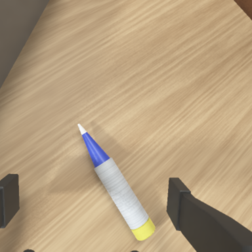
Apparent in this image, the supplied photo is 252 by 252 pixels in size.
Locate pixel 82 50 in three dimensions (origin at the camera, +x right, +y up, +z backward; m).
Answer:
(-0.042, 0.072, -0.197)

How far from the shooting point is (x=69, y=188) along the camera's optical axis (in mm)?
163

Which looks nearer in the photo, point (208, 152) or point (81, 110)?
point (81, 110)

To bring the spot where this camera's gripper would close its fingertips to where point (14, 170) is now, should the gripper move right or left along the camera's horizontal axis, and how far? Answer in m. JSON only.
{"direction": "left", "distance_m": 0.065}

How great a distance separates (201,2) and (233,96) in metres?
0.12

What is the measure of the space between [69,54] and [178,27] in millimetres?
127

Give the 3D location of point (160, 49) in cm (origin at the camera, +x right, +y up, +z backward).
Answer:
(3.6, 8.1, -22.2)

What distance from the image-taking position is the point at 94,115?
0.18m

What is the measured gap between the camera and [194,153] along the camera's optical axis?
20.2 cm

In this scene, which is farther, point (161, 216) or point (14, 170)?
point (161, 216)

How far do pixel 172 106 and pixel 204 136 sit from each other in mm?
43

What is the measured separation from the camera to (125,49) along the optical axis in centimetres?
21.1

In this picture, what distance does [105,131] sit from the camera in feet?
0.60

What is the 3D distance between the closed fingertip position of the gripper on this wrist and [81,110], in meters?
0.08

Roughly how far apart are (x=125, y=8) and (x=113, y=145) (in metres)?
0.15

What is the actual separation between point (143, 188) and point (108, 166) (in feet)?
0.14

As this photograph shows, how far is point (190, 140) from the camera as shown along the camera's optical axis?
0.669ft

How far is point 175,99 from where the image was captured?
0.21m

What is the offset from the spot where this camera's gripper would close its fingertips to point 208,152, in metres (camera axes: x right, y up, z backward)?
(0.101, 0.020, -0.068)

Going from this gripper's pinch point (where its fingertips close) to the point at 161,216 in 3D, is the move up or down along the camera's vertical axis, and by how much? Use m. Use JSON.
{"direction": "down", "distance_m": 0.031}

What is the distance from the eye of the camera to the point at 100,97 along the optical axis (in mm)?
190

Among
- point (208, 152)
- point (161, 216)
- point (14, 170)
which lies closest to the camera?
point (14, 170)

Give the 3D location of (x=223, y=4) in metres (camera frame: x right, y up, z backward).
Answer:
(0.120, 0.151, -0.266)

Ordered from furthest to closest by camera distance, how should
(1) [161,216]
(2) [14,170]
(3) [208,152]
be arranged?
1. (3) [208,152]
2. (1) [161,216]
3. (2) [14,170]

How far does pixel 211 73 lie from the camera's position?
232 millimetres

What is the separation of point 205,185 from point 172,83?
0.10 metres
